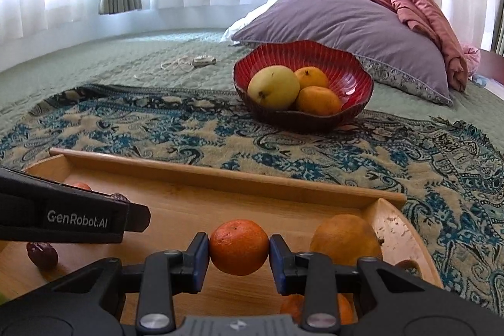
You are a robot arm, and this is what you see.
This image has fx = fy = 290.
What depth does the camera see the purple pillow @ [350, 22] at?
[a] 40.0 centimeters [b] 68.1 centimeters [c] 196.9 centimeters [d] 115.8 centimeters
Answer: b
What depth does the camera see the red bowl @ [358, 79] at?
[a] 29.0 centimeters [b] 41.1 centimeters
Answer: b
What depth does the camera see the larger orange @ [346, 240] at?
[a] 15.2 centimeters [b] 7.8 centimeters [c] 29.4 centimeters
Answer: a
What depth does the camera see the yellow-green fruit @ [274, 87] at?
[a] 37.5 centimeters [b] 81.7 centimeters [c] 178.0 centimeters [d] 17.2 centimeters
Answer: a
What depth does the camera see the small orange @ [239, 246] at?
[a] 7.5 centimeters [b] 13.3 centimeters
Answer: b
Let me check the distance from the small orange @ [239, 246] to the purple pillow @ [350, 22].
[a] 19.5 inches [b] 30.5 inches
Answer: b
